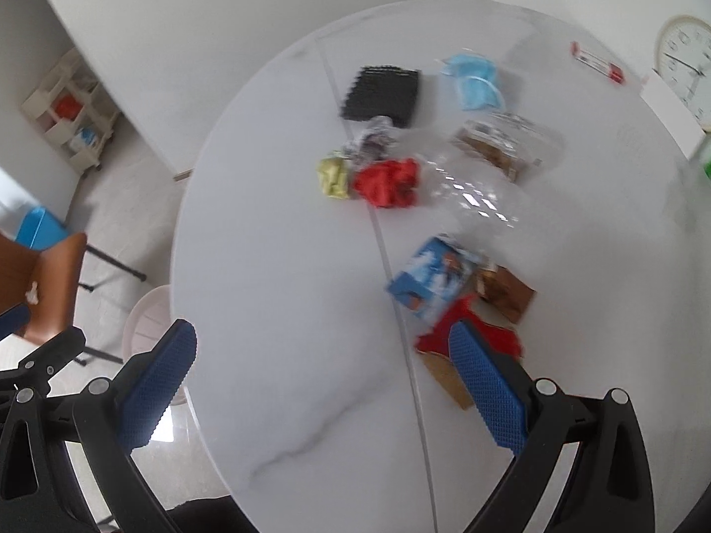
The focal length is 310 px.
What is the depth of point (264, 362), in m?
0.276
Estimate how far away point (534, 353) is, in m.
0.226
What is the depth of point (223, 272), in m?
0.332
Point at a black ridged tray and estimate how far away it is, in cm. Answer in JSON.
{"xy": [382, 94], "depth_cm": 39.9}
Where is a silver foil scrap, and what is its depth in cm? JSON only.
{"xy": [372, 141], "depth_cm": 31.6}
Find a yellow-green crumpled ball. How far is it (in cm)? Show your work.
Pixel: (334, 176)
Endpoints: (330, 156), (339, 199)
Size in pixels = √((339 - 330)² + (199 - 156)²) = 44 px
Physical size ≈ 5.0 cm
Distance from the camera = focal length · physical size / size in pixels = 310 · 5.0 / 44 = 35.2 cm
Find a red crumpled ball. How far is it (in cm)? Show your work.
Pixel: (386, 182)
Endpoints: (352, 185), (418, 182)
Size in pixels = √((418 - 352)² + (185 - 182)²) = 66 px
Physical size ≈ 7.0 cm
Distance from the camera = focal length · physical size / size in pixels = 310 · 7.0 / 66 = 32.9 cm
